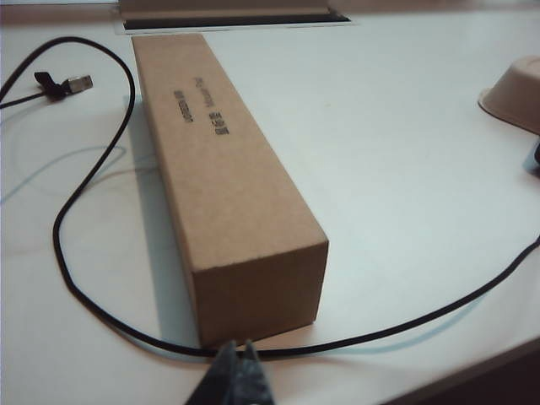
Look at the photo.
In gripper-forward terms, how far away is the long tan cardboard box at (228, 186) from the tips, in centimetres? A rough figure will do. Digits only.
12
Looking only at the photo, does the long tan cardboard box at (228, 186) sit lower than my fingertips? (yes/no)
No
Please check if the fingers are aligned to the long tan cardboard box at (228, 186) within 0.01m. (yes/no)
No
